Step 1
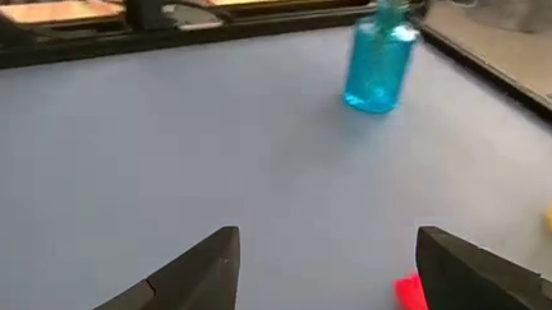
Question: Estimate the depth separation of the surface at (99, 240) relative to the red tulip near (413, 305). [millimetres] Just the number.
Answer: 54

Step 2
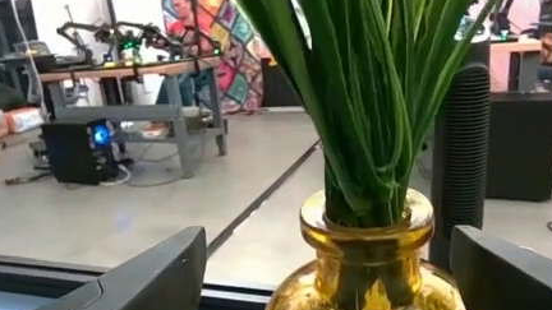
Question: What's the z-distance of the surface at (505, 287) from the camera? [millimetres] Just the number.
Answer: 82

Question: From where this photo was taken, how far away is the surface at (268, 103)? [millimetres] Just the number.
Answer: 4781

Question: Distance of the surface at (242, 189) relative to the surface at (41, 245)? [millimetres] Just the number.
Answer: 1171

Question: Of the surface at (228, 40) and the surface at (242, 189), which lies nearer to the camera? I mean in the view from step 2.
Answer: surface at (242, 189)

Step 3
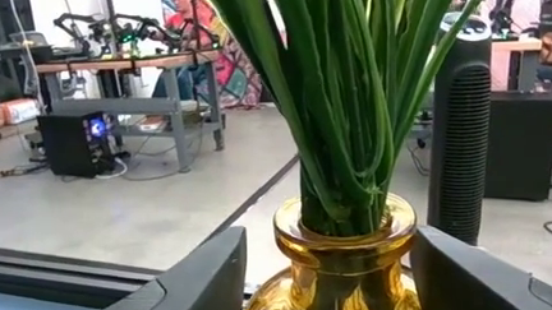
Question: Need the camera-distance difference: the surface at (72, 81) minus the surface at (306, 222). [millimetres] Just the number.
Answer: 3459

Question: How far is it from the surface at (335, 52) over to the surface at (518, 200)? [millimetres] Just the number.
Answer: 2494

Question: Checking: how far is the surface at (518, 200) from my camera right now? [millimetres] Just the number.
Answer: 2183

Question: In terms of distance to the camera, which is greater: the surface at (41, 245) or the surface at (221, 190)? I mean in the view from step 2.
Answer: surface at (221, 190)

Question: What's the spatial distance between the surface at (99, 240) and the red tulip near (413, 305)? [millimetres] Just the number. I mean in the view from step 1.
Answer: 218

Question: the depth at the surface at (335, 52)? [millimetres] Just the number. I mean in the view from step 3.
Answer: 81

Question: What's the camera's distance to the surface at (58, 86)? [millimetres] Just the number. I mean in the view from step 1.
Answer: 452

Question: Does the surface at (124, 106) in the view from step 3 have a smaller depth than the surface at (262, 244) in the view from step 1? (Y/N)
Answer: N

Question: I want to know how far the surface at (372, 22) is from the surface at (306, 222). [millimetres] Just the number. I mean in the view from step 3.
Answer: 45

